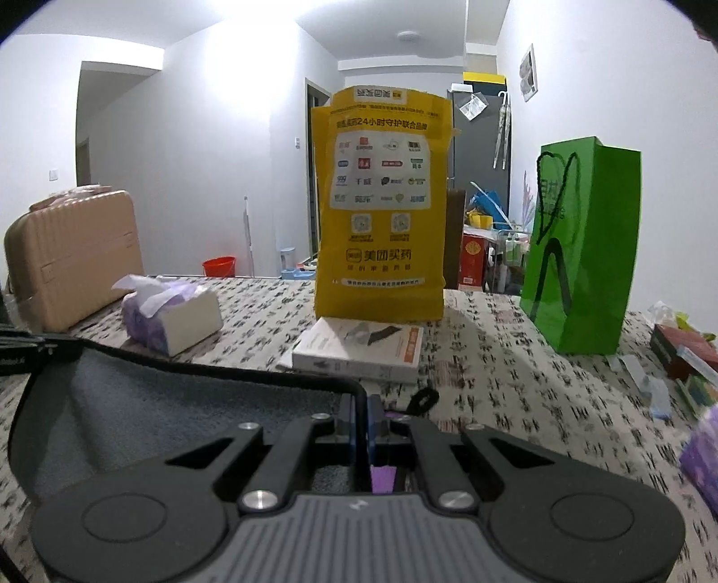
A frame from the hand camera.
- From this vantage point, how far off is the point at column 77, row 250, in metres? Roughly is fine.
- around 0.45 m
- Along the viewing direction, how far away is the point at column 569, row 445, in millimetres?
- around 232 mm
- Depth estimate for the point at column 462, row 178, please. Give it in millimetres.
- around 2653 mm
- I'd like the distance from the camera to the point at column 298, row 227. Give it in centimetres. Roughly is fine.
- around 328 cm
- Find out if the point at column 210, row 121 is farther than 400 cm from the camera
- nope
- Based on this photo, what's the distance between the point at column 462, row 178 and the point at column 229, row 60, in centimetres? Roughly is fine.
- around 242 cm
